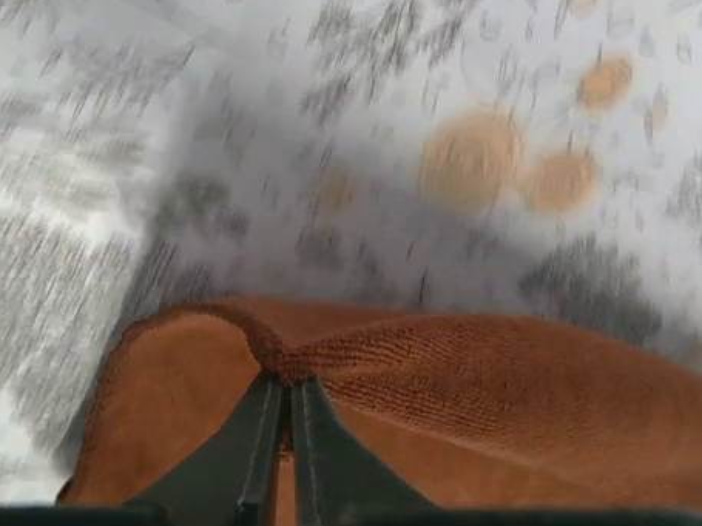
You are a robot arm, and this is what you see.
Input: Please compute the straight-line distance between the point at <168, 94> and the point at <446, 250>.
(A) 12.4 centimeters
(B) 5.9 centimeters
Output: A
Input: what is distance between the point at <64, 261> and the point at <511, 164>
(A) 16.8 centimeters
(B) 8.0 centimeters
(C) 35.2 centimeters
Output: A
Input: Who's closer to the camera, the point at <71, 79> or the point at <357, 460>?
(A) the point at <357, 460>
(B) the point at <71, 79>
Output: A
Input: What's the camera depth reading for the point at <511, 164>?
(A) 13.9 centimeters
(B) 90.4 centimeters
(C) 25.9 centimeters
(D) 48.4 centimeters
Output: C
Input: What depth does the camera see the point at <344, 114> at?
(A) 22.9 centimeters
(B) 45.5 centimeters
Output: A
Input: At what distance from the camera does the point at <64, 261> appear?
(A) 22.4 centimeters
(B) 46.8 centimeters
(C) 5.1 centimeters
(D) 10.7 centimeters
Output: A
